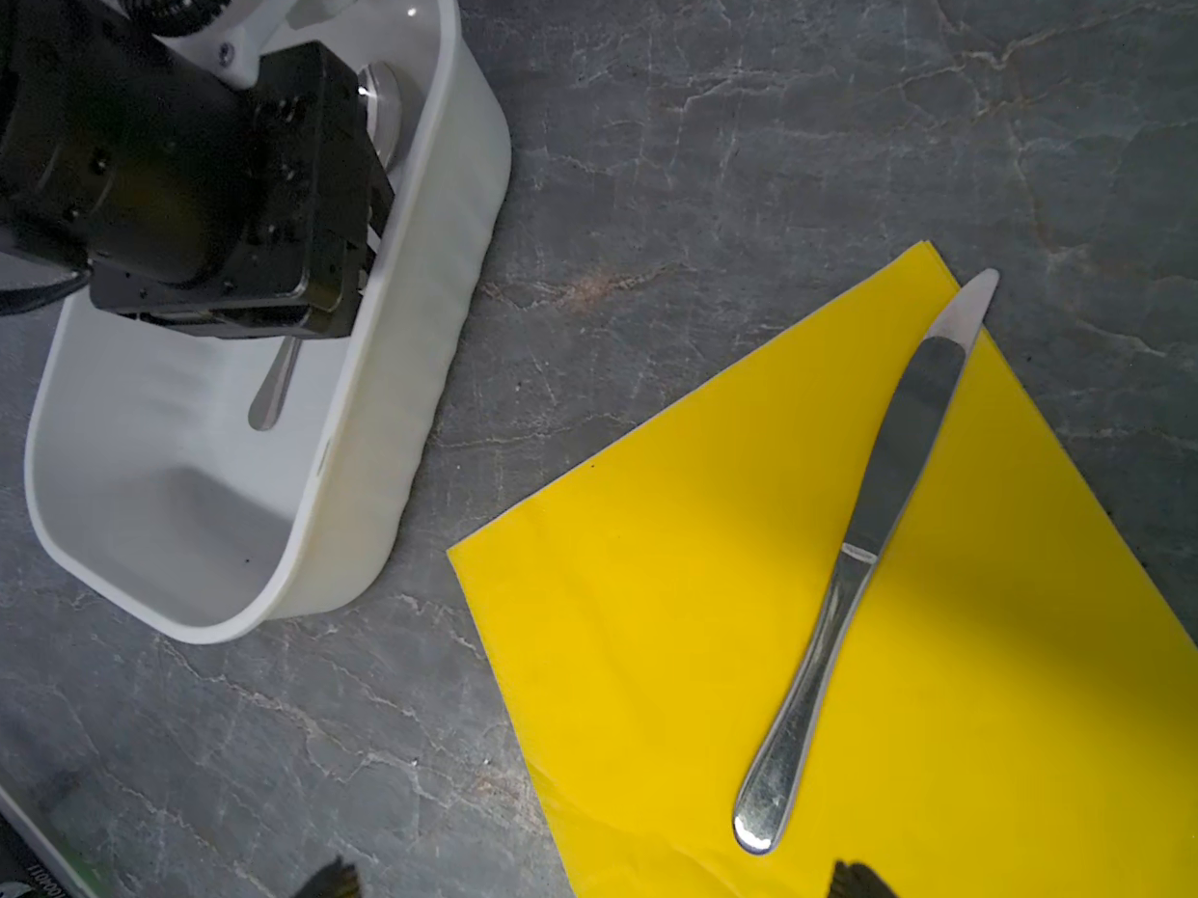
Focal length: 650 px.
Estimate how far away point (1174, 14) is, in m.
0.196
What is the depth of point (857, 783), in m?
0.205
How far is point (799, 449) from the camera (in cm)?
22.2
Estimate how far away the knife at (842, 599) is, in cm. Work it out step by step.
Physical span ≈ 18.5 cm
Endpoints: (744, 850), (966, 284)
Span in pixels = sqrt((966 - 744)^2 + (850 - 284)^2) = 608 px
Distance = focal length * physical span / span in pixels = 650 * 18.5 / 608 = 19.8 cm
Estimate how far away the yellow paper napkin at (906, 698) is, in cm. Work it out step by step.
Physical span ≈ 20.1 cm
Endpoints: (576, 893), (1137, 563)
Span in pixels = sqrt((1137 - 576)^2 + (893 - 563)^2) = 651 px
Distance = focal length * physical span / span in pixels = 650 * 20.1 / 651 = 20.1 cm
